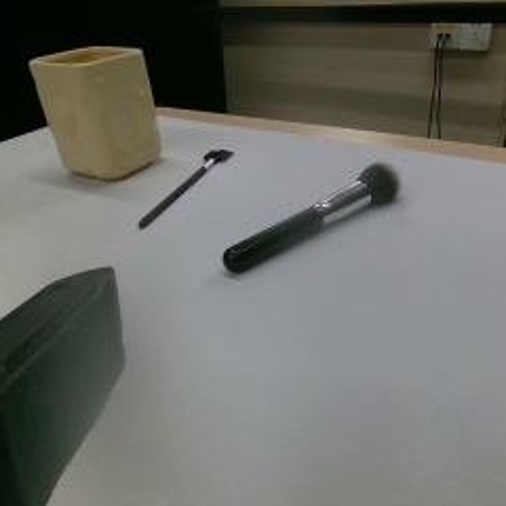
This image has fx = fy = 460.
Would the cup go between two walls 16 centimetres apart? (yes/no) yes
